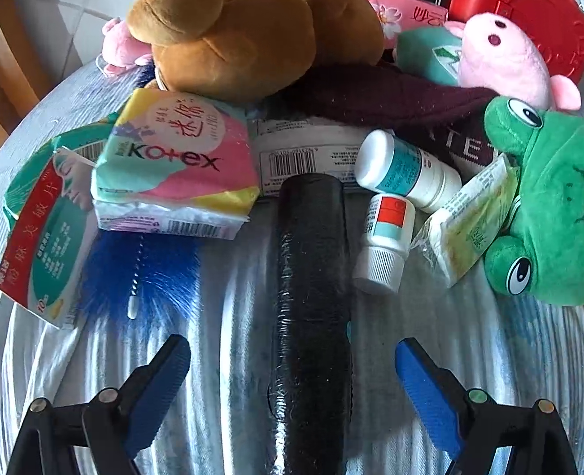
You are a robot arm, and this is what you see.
How far is the blue brush at pixel (138,269) from where the picture was taken?
[A] 25 cm
[B] 4 cm
[C] 7 cm
[D] 13 cm

[D]

Estimate, in the real 3D scene, the distance from the black wrapped roll at pixel (311,318) to the blue brush at pixel (138,269).
[A] 78 cm
[B] 9 cm
[C] 19 cm
[D] 39 cm

[B]

So how far away from us is the Kotex pack at pixel (174,170) in this picture?
[A] 50 cm
[B] 11 cm
[C] 23 cm
[D] 5 cm

[B]

I'd like to know which is nearer the camera: the surface at (235,318) or the surface at (265,401).
[A] the surface at (235,318)
[B] the surface at (265,401)

[B]

